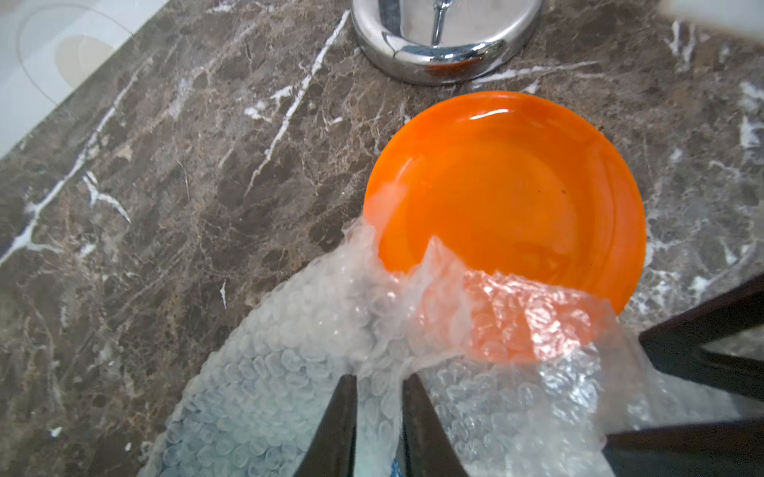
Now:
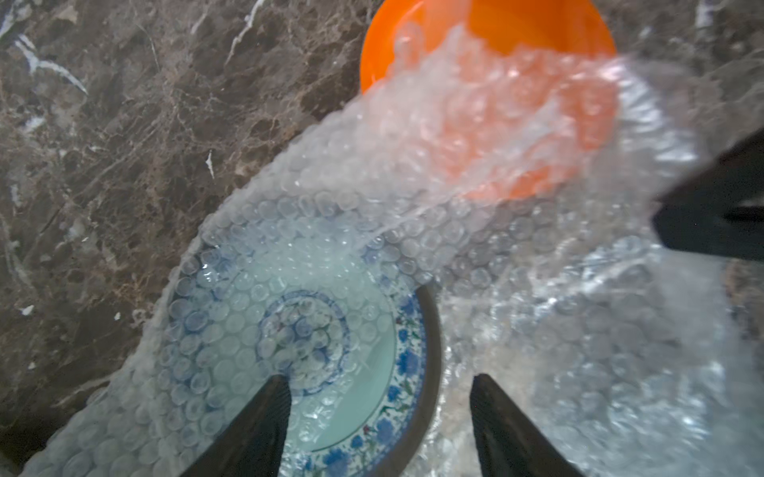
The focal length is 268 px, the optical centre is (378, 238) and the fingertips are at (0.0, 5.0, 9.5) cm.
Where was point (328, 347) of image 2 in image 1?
out of view
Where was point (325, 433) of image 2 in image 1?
out of view
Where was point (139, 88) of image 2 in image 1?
[171, 218]
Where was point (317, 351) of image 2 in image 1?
out of view
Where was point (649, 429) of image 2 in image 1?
out of view
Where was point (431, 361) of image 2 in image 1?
out of view
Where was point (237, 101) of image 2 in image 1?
[252, 231]
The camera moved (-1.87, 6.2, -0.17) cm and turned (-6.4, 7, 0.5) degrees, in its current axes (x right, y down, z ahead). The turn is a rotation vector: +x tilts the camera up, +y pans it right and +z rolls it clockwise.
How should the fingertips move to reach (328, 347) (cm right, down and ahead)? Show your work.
Same point in image 1: out of view, so can't triangulate
Depth: about 14.8 cm
Right of the camera: about -2.8 cm
Down from the camera: about 5.6 cm
Offset = (right, down, depth) - fingertips = (-2.8, 5.6, 14.8) - (0.0, 5.0, 9.5) = (-2.8, 0.6, 5.3) cm
Would closing now pinch that exact spot? no
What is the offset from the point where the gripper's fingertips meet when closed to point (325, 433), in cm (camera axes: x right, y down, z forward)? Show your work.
Same point in image 1: out of view, so can't triangulate
Depth: about 14.0 cm
Right of the camera: about -2.8 cm
Down from the camera: about 9.6 cm
Offset = (right, down, depth) - fingertips = (-2.8, 9.6, 14.0) - (0.0, 5.0, 9.5) = (-2.8, 4.6, 4.5) cm
Would closing now pinch that exact spot? no
